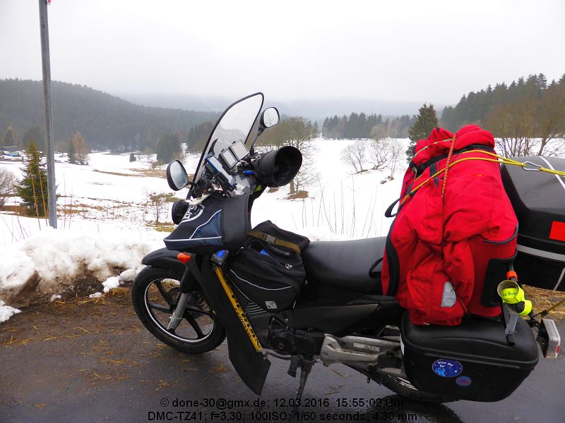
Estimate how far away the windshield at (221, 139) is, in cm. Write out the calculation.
Opposite edges: (261, 92), (192, 183)
Actual size ≈ 46.4 cm
Size in pixels = √((261 - 192)² + (183 - 92)²) = 114 px
Focal length ≈ 390 px
Distance = focal length · actual size / size in pixels = 390 · 46.4 / 114 = 158.7 cm
